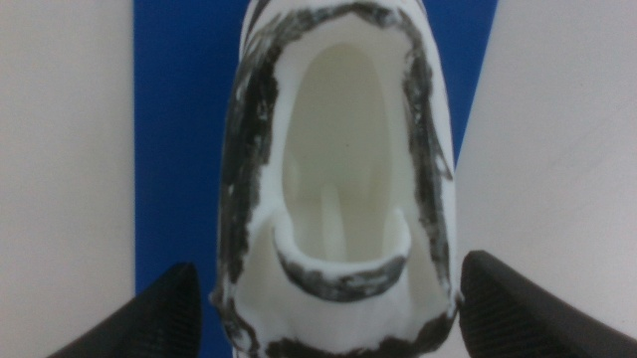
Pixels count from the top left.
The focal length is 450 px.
Which horizontal and vertical shift centers the end effector on the shoe at [336, 179], in meters?
0.001 m left, then 0.034 m up
How far does the shoe at [336, 179] lie from the point of view of this shot, in meters?
0.099 m
